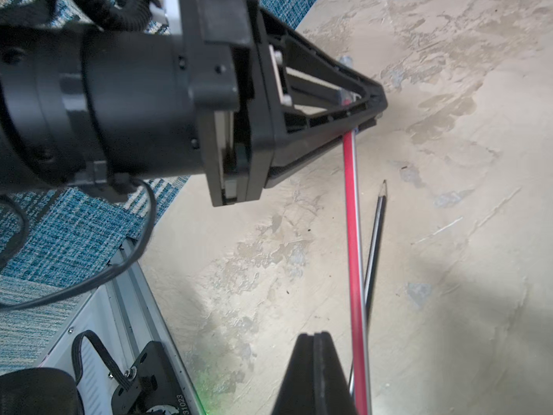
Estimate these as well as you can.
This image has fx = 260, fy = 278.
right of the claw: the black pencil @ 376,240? Yes.
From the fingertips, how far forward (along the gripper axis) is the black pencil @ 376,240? 117mm.
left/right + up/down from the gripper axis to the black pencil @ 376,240 Right by 50mm / down by 32mm.
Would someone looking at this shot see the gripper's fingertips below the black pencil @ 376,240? Yes.
